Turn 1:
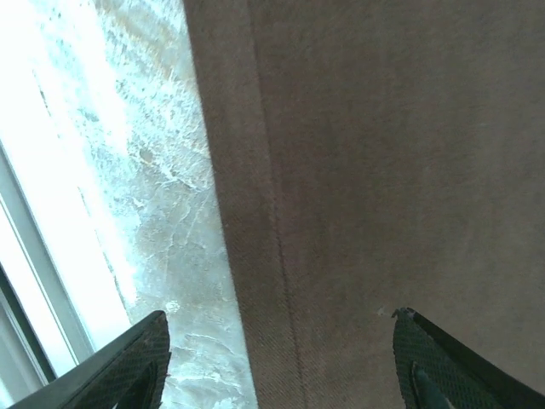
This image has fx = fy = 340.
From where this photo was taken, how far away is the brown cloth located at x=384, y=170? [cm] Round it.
13
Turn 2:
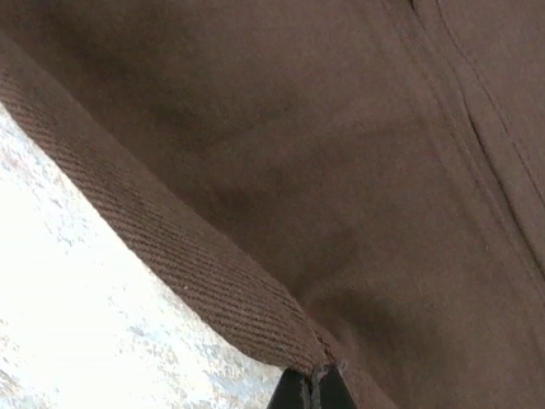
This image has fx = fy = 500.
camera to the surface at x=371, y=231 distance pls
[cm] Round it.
22
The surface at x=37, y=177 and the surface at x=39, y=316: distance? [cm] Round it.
6
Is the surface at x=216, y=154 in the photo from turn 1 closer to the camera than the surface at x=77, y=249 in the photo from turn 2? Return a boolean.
true
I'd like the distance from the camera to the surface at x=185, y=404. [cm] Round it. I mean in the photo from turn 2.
21
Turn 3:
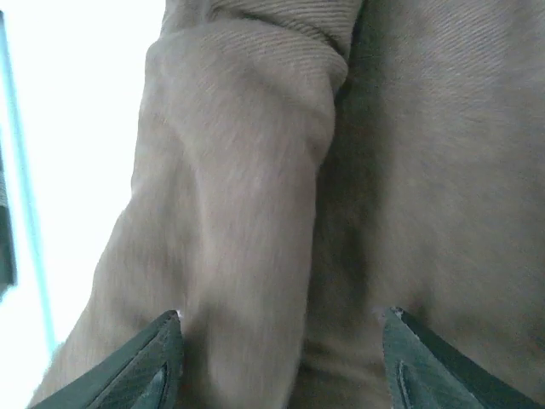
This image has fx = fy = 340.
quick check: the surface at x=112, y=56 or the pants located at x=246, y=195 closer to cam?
pants located at x=246, y=195
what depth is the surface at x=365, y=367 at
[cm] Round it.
12
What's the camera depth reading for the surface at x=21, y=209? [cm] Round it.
31
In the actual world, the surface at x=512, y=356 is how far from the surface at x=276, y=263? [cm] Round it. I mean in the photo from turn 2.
12
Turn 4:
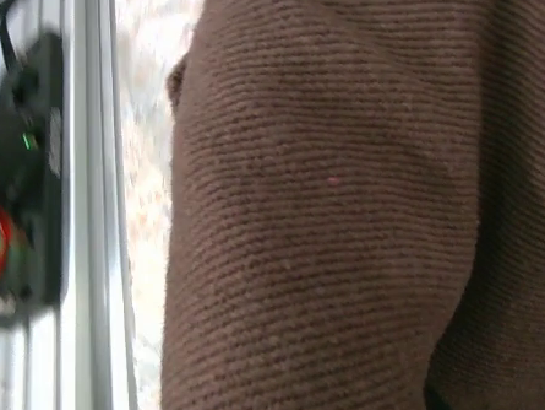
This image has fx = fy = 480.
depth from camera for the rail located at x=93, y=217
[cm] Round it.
27
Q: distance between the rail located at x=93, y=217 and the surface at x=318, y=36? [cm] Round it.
23
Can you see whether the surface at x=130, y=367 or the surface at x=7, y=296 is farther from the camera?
surface at x=7, y=296
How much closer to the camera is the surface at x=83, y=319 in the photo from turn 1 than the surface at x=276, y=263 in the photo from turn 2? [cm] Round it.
9
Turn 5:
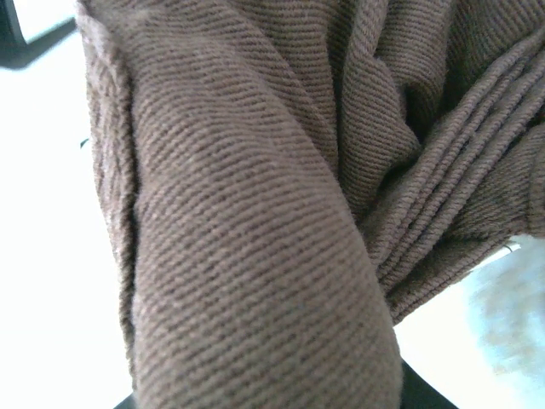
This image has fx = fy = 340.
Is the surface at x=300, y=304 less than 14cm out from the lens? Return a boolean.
true
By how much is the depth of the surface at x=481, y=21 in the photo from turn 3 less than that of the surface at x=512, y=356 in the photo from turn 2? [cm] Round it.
10
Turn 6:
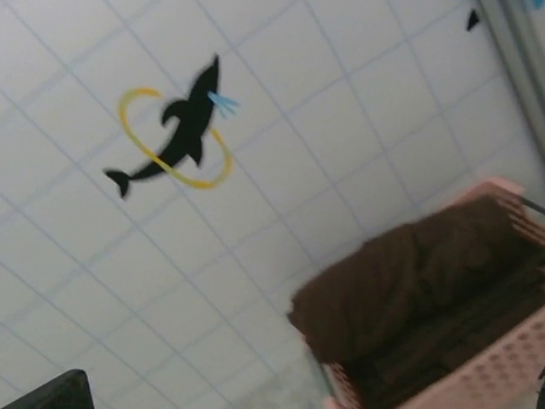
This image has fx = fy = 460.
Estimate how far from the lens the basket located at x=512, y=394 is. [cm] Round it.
39
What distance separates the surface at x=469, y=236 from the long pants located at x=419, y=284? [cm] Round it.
7
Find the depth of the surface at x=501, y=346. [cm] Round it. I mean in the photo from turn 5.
14
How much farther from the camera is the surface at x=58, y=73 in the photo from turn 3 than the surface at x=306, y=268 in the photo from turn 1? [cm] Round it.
17
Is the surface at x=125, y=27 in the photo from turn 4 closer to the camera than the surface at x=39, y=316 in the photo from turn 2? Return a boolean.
false
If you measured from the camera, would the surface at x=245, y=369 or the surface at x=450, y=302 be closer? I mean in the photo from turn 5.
surface at x=245, y=369
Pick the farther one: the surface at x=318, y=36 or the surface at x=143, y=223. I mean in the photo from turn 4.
surface at x=143, y=223
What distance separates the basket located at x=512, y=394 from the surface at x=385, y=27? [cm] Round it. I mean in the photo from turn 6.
37
